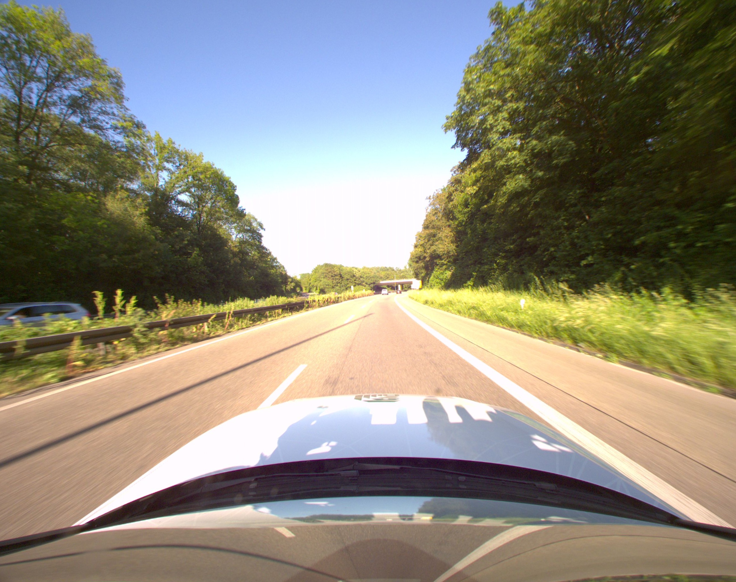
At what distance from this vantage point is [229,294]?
48.8 m

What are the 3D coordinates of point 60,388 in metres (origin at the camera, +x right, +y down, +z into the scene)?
(-5.16, 1.61, 4.54)

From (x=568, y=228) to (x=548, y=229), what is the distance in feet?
3.49

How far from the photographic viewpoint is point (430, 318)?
14.9m

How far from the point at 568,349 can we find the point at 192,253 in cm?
4286

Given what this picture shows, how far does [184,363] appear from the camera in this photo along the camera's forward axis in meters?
6.05

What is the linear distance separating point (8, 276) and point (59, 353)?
23688 mm

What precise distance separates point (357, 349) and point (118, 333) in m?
5.83

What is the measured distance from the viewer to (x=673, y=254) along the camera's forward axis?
8.31 meters

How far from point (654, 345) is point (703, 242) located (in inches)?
168

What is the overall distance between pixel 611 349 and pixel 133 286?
3839 cm

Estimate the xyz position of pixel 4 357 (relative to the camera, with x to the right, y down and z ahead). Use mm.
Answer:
(-5979, 1097, 4466)

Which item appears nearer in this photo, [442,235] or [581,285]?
[581,285]

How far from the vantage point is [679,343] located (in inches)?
188

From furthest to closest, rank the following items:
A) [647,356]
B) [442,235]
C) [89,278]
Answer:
[442,235], [89,278], [647,356]

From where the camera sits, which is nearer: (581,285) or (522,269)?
(581,285)

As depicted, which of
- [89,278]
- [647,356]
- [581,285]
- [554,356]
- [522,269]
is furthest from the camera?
[89,278]

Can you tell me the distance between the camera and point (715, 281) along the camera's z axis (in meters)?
7.10

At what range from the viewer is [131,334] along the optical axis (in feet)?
22.9

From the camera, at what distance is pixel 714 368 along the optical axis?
426cm

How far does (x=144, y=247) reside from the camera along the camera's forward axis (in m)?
24.7

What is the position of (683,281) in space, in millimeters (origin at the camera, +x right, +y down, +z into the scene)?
(9085, -227, 8061)

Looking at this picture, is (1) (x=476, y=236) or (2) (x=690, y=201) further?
(1) (x=476, y=236)
